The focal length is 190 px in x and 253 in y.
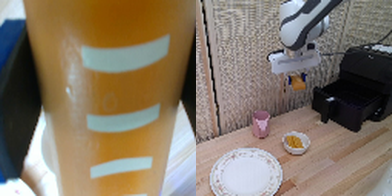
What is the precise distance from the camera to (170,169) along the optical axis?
41.5cm

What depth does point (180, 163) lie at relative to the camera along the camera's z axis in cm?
41.4

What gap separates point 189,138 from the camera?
15.61 inches

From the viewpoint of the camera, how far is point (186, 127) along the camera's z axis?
38.7 centimetres

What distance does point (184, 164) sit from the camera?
41.8 cm

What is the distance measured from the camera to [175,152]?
40.2 centimetres

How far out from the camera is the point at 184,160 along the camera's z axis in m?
0.413
